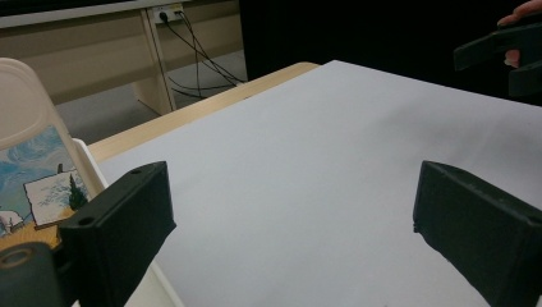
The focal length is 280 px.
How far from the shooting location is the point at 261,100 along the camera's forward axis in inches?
19.92

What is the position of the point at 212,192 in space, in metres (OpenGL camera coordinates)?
(-0.066, -0.044, -0.320)

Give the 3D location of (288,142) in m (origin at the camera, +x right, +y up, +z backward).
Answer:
(0.025, 0.016, -0.395)

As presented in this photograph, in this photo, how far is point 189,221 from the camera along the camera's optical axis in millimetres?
287

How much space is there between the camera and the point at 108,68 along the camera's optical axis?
4.684 feet

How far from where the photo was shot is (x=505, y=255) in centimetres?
6.3

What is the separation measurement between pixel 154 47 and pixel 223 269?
1.581 m

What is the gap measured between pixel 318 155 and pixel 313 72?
301mm

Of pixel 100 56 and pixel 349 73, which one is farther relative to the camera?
pixel 100 56

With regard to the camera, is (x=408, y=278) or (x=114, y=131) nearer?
(x=408, y=278)

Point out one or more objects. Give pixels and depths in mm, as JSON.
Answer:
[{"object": "phone case", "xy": [30, 159], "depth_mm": 212}]

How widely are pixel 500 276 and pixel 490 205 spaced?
1.7 cm

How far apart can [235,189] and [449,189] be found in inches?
10.26

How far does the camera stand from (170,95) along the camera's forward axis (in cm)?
173.8

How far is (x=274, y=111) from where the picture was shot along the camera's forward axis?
0.469 meters

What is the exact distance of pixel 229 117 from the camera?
461 millimetres

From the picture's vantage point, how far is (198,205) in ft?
1.001

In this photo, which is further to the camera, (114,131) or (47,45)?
(114,131)
